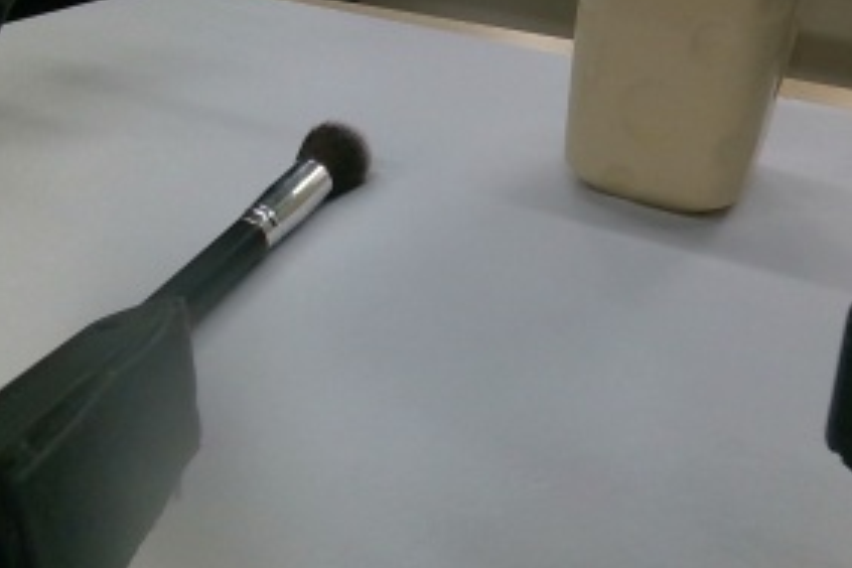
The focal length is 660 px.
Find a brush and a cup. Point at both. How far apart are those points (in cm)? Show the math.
Brush: pixel (267, 219), depth ≈ 26.5 cm
Cup: pixel (687, 58), depth ≈ 25.1 cm
Gap across the image ≈ 17.5 cm
Depth gap = 26.5 - 25.1 = 1.4 cm
Total distance = √(gap across the image² + depth gap²) = √(17.5² + 1.4²) = 17.6 cm
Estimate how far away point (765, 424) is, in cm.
19.6
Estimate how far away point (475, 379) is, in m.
0.21
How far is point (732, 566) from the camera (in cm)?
16.0
